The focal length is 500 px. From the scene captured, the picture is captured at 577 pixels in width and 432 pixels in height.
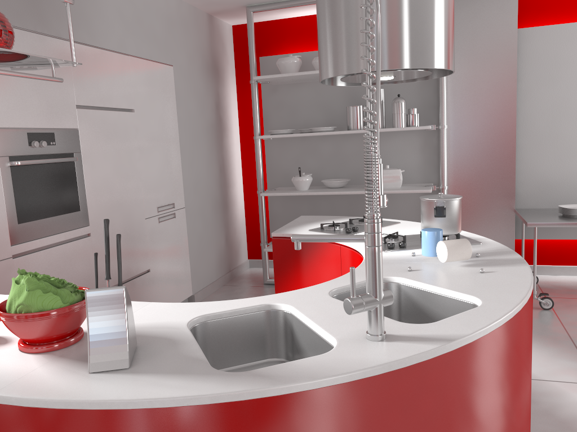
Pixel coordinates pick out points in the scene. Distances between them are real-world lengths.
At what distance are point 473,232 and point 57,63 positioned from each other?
3.88 m

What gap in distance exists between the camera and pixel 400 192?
4.11 m

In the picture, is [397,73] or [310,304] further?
[397,73]

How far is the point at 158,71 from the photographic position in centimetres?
386

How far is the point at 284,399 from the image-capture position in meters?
1.02

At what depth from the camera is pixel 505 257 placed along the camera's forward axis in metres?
1.94

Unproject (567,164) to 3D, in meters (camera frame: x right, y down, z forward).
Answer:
(2.36, -0.44, 4.23)

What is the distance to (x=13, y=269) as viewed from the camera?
8.38ft

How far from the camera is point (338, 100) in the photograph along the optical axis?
4.71 meters

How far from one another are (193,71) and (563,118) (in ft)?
10.4

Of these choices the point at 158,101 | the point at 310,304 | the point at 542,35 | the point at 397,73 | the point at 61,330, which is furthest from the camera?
the point at 542,35

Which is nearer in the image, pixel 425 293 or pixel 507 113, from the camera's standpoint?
pixel 425 293

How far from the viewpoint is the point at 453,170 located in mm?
4444

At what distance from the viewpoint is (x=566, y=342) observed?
10.5ft

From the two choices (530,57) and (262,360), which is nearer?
(262,360)

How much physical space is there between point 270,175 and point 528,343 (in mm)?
3705

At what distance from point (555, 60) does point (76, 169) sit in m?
3.81

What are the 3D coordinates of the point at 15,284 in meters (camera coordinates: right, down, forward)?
(-0.68, 0.17, 1.25)

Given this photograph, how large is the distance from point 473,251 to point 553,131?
2.75 m

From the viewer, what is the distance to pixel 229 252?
512cm

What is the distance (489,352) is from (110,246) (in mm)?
2635

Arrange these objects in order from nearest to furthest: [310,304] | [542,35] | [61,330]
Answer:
1. [61,330]
2. [310,304]
3. [542,35]

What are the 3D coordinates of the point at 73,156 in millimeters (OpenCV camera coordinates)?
(-1281, -354, 2979)
